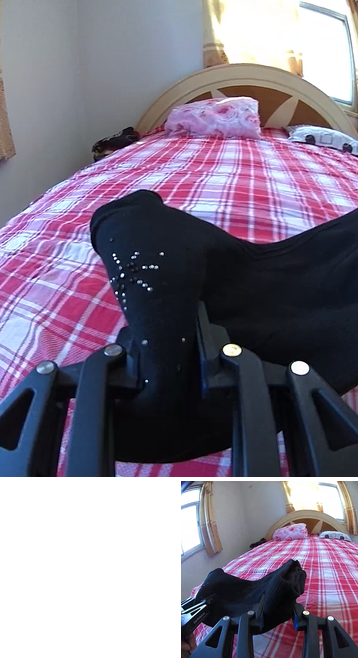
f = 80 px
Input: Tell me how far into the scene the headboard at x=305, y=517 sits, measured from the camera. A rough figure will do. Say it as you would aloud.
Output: one hundred twenty-nine centimetres
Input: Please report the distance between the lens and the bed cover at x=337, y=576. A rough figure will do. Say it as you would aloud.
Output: twenty-seven centimetres
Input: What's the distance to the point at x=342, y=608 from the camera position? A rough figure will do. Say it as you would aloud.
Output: fourteen centimetres
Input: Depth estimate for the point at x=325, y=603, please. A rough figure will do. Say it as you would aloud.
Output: eighteen centimetres
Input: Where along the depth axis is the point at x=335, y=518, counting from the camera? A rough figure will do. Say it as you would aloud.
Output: one hundred seven centimetres
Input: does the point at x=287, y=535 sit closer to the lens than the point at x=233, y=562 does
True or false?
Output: false
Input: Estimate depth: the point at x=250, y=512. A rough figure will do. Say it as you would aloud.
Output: one hundred seventy-three centimetres
